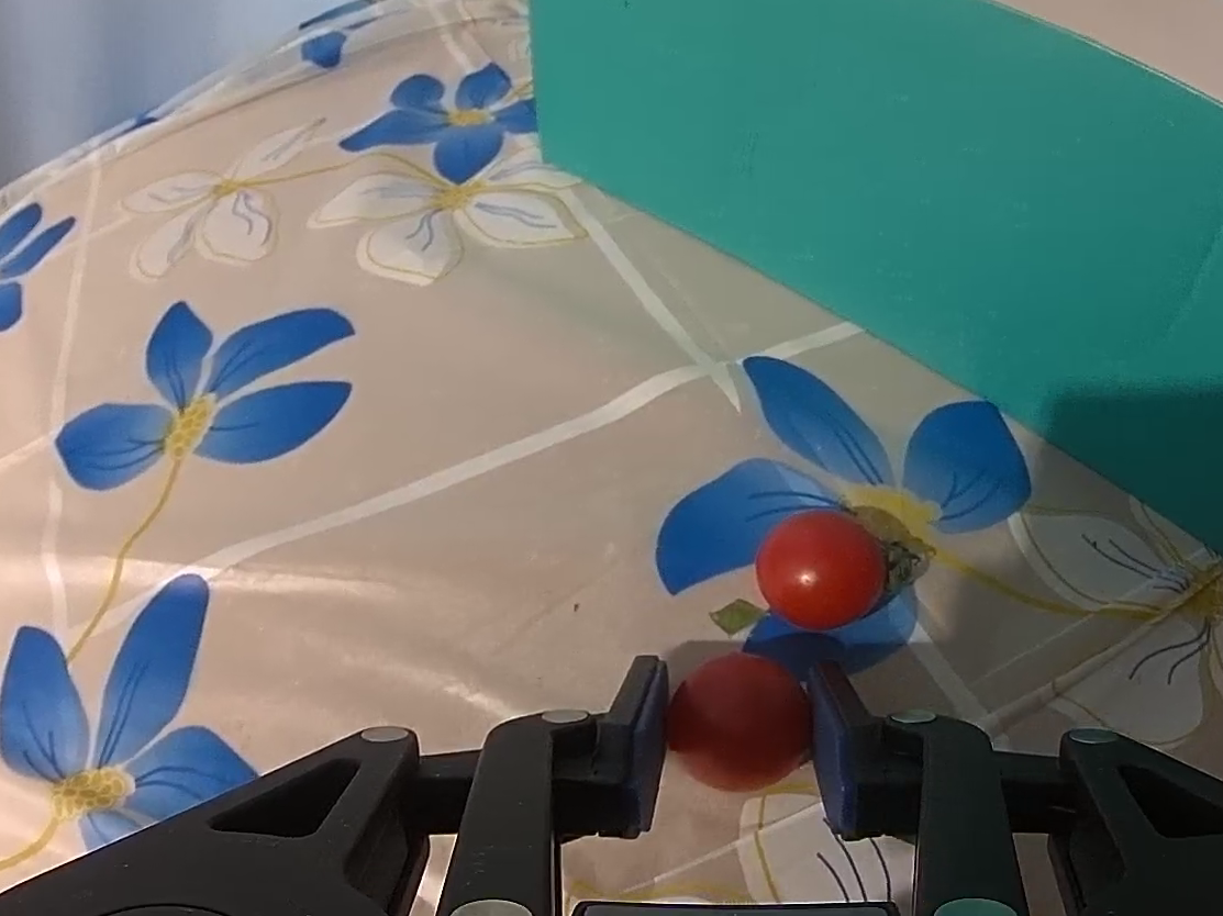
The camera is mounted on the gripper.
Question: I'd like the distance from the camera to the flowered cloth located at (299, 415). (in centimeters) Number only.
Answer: 21.4

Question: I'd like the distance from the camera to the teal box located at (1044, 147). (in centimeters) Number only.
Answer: 16.7

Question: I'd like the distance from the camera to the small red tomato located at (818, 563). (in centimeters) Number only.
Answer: 17.2

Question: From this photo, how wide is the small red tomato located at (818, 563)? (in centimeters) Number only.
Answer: 2.8

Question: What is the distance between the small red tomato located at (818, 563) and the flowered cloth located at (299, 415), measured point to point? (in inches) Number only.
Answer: 6.0

